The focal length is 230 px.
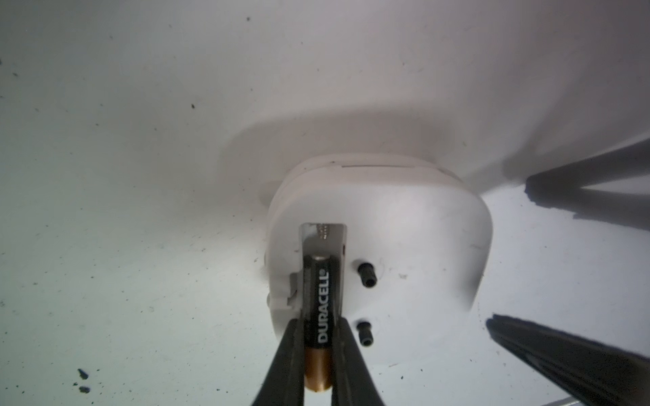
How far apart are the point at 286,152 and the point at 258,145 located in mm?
13

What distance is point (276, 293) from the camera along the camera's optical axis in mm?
96

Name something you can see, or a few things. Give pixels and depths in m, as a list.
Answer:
- black battery (322,305): 0.087 m
- white alarm (404,239): 0.086 m

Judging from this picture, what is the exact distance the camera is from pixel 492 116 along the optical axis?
0.103 metres

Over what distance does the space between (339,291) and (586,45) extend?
0.456 feet

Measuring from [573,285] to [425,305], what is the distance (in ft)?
0.411

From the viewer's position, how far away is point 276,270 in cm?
9.2

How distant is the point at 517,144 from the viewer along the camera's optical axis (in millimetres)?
109

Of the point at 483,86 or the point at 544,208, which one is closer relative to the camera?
the point at 483,86

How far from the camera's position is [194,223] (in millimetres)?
118

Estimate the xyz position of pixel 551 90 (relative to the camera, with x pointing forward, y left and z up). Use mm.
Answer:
(100, -102, 45)

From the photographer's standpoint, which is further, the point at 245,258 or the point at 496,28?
the point at 245,258

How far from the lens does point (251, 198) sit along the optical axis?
0.373 ft

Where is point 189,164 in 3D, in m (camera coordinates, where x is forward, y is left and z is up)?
(0.106, 0.062, 0.016)

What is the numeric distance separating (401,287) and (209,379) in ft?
0.530

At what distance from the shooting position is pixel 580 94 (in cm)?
10.1

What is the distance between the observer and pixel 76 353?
0.150 m
